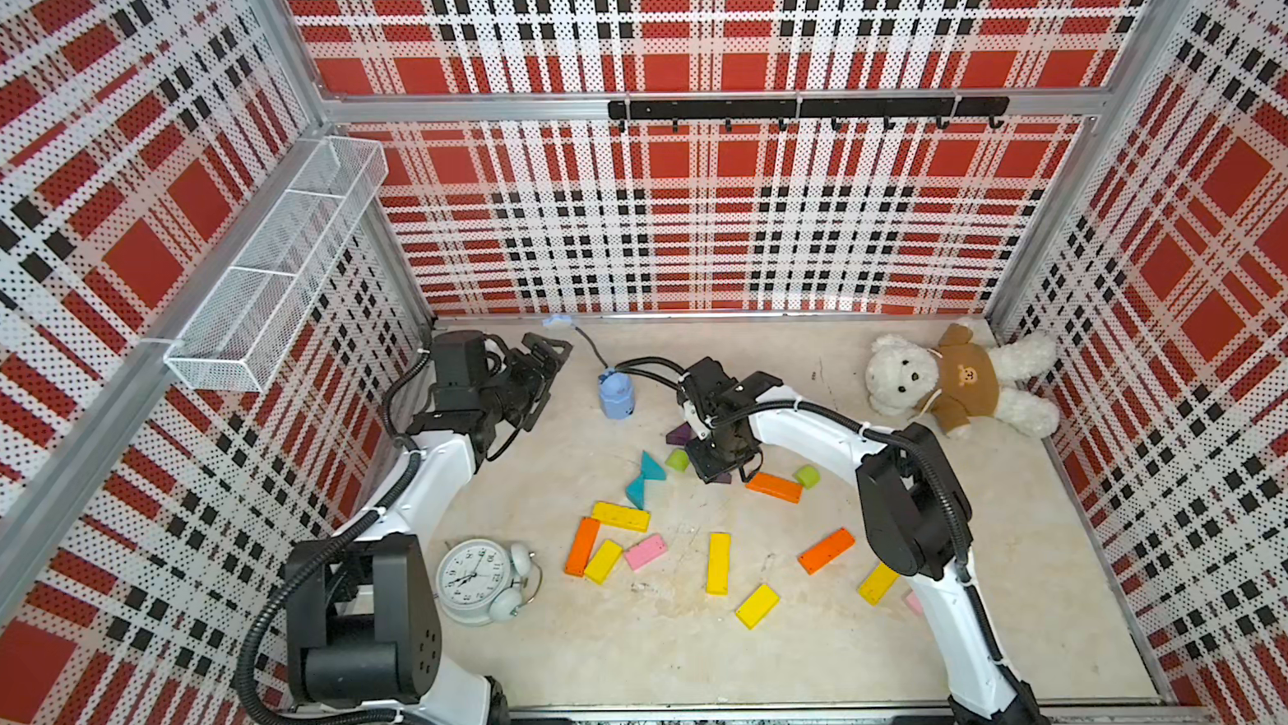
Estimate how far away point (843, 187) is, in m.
1.059
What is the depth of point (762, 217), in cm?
111.3
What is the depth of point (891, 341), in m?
1.099
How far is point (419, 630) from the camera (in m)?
0.460
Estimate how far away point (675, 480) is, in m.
1.002
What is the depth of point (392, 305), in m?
1.163
